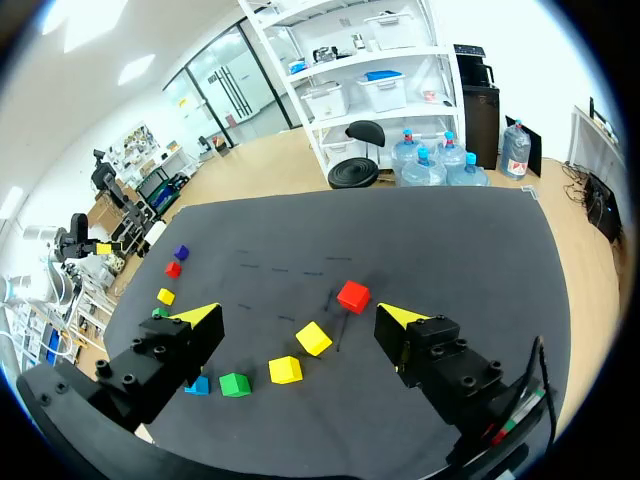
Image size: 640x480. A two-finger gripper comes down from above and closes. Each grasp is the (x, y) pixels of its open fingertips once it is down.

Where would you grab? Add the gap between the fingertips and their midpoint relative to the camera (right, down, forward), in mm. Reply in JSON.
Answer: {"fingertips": [[237, 372], [239, 400]], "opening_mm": 47, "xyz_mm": [-98, 224, 236]}

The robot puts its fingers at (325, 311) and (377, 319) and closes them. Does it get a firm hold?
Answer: No

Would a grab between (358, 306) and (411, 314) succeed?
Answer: No

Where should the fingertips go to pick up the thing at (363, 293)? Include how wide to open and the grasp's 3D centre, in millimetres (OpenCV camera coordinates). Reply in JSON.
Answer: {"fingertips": [[344, 320], [367, 282]], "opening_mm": 64, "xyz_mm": [68, 93, 272]}

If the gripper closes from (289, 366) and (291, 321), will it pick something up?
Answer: No

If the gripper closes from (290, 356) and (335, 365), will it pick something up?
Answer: No

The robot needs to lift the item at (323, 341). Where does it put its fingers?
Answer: [[302, 352], [332, 328]]

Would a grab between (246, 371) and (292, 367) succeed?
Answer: No

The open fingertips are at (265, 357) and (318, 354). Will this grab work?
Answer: No

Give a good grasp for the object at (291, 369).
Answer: [[278, 354], [304, 386]]

